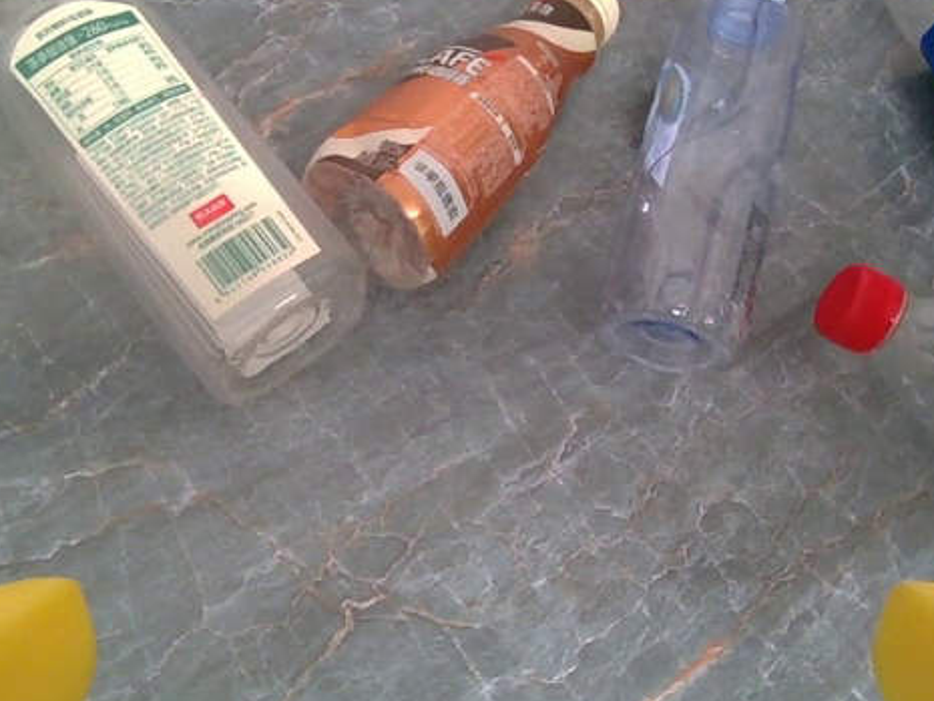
[request] If the brown bottle near (416, 173) were turned to face away from the white-label bottle near (248, 278), which way would it face in the image, left or right?
[reply] right
[request] To list the white-label bottle near (248, 278) ahead of the brown bottle near (416, 173) when naming things across the image from one edge to the other, which edge, right or left, do you begin at?
[reply] left
